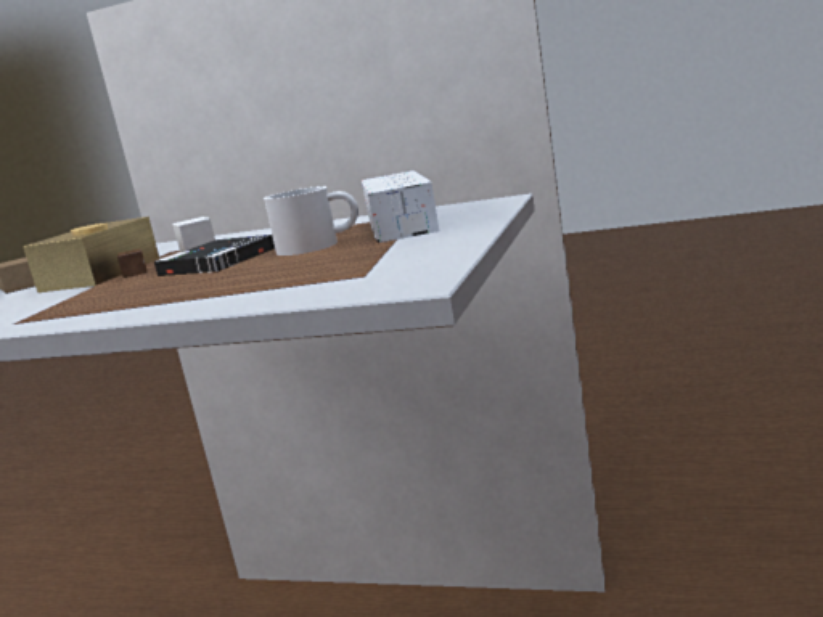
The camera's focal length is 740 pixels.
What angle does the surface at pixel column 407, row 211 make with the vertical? 0°
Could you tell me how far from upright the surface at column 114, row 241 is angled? 0°
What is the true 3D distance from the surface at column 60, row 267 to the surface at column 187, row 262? 19.5 cm
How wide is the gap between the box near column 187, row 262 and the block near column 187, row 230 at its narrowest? 3.1 cm
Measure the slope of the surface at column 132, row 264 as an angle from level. 90°
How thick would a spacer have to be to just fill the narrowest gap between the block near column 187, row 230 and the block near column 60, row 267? 4.1 cm
